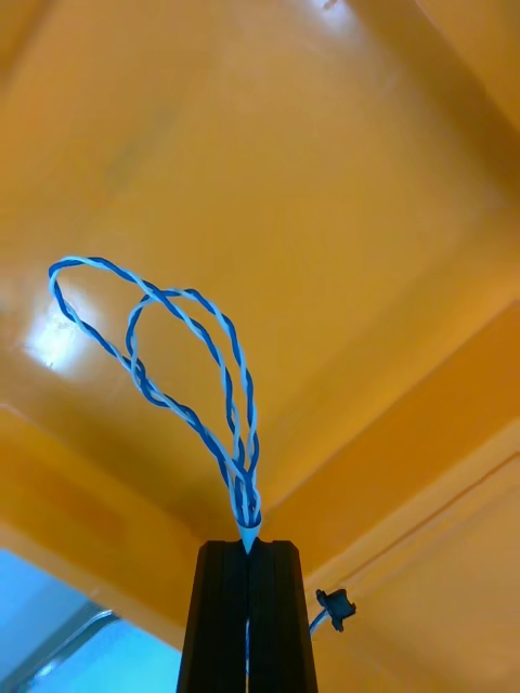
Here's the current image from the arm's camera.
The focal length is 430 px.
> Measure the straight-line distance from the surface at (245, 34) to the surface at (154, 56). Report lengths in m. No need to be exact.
0.04 metres
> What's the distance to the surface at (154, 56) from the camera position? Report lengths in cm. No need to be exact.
20 centimetres
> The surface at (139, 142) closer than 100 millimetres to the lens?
no
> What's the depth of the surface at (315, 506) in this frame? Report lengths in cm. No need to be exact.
26 centimetres
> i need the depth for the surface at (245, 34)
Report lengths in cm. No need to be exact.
19 centimetres
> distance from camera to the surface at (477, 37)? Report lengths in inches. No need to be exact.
8 inches
